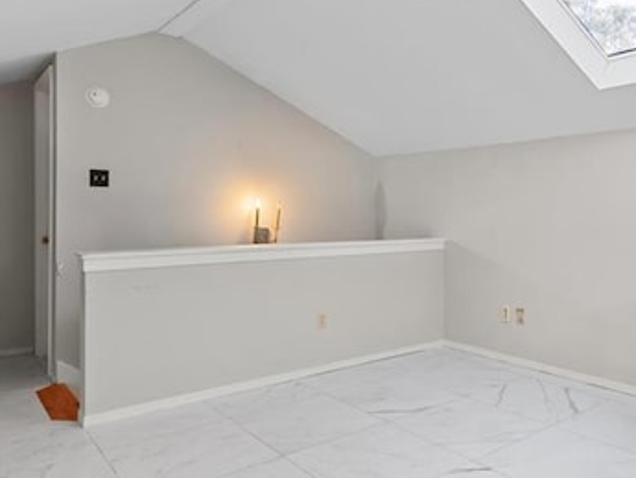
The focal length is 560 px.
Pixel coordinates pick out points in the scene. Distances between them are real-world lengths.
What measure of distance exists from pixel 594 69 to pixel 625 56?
186 millimetres

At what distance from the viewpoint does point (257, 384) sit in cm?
401

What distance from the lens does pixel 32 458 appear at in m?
3.03

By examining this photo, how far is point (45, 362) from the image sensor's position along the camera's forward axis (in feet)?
16.3

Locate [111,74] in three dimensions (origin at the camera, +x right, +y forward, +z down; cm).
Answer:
(-148, 454, -122)

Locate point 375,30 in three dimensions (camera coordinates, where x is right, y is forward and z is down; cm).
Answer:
(39, 369, -137)

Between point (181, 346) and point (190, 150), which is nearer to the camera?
point (181, 346)

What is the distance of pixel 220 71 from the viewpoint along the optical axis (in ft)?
16.5

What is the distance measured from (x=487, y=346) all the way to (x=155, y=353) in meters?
2.48

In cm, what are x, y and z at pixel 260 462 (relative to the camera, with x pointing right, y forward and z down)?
(-25, 279, 106)

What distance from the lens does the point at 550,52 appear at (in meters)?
3.11

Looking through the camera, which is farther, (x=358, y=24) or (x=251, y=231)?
(x=251, y=231)

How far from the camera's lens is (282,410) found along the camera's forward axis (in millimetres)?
3507

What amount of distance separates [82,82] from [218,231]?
1.48 m

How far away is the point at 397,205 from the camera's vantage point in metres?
5.39

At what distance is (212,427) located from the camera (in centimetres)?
331

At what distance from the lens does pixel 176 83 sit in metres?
4.83

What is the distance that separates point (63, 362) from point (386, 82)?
3084 millimetres

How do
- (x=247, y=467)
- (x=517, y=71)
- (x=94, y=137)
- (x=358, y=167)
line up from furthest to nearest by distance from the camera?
(x=358, y=167) > (x=94, y=137) > (x=517, y=71) > (x=247, y=467)

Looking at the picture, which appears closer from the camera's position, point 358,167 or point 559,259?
point 559,259

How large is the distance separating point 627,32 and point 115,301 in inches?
132

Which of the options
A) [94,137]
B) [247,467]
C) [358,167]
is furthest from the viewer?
[358,167]

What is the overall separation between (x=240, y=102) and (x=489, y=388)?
3191 millimetres
